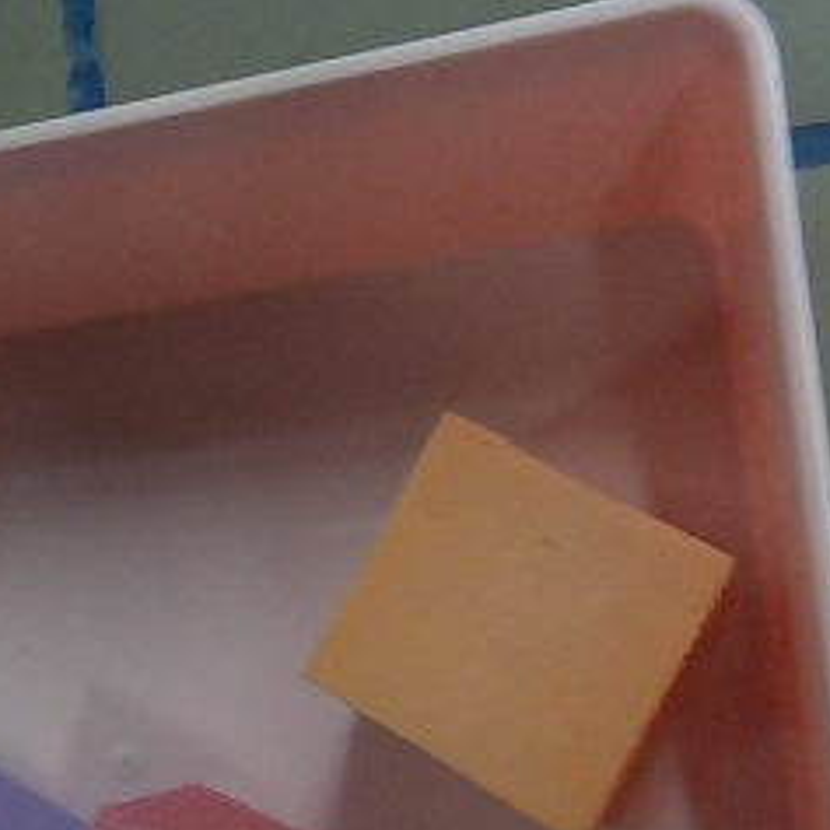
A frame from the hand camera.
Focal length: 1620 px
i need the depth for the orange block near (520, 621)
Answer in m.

0.309

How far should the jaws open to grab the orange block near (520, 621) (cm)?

6.1

